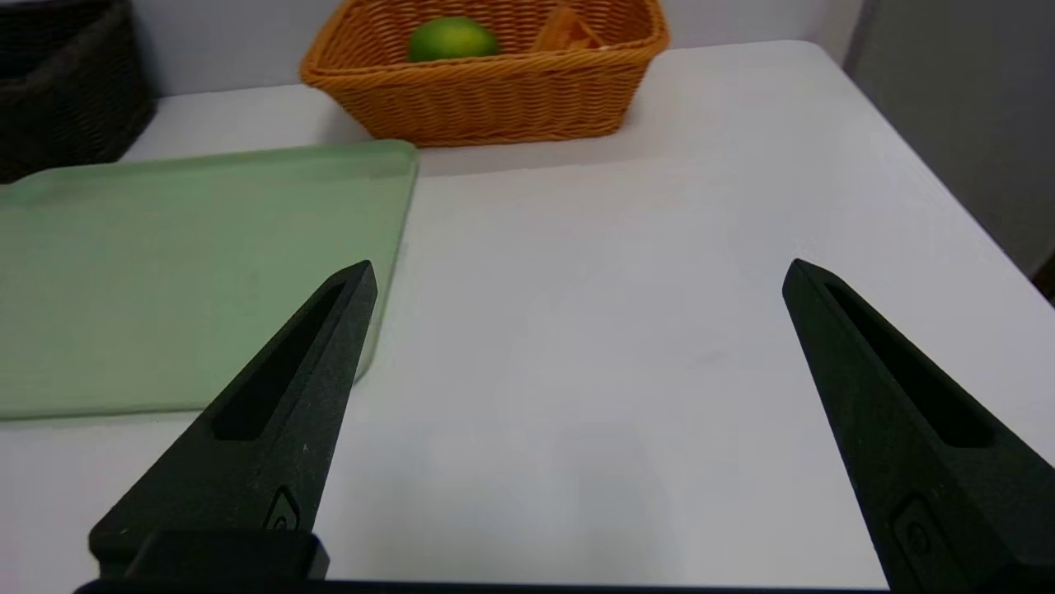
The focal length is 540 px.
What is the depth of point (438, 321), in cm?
34.3
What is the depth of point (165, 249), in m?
0.414
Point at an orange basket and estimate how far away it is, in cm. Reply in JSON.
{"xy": [518, 96], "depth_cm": 42.8}
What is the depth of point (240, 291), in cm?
37.5
